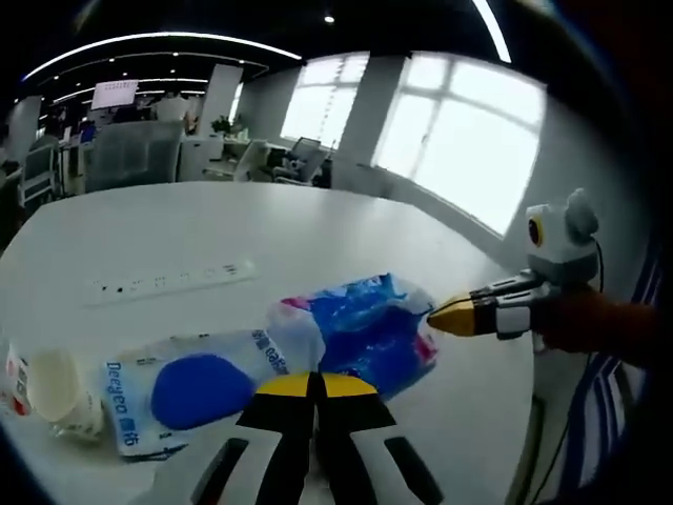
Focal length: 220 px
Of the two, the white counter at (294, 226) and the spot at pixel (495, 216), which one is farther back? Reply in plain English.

Between the white counter at (294, 226) and the spot at pixel (495, 216), the greater distance from the camera belongs to the spot at pixel (495, 216).

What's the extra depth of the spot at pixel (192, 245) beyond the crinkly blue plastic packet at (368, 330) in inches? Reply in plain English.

The extra depth of the spot at pixel (192, 245) over the crinkly blue plastic packet at (368, 330) is 9.8 in.

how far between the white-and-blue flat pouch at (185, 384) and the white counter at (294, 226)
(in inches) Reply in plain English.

The straight-line distance between the white-and-blue flat pouch at (185, 384) and the white counter at (294, 226) is 17.5 in.

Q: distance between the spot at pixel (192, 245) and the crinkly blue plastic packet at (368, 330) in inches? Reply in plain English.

The distance from the spot at pixel (192, 245) to the crinkly blue plastic packet at (368, 330) is 15.3 in.

